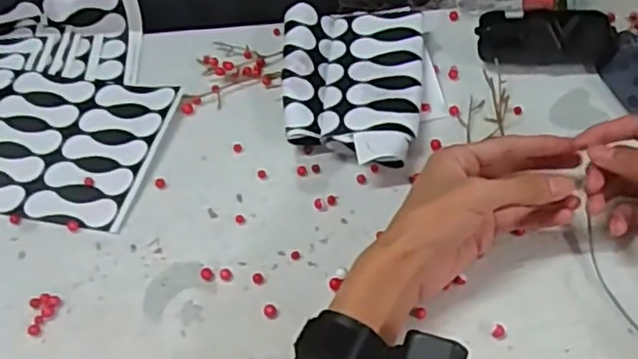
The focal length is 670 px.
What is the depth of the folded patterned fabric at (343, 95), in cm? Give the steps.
Edges: (360, 12), (360, 164)
Real span ≈ 12.5 cm
Span in the image = 164 - 12 = 152 px
Depth = focal length · real span / span in the image = 670 · 12.5 / 152 = 55.1 cm
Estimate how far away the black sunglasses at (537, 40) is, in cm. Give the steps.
Edges: (475, 34), (617, 40)
Real span ≈ 12.0 cm
Span in the image = √((617 - 475)² + (40 - 34)²) = 142 px
Depth = focal length · real span / span in the image = 670 · 12.0 / 142 = 56.6 cm
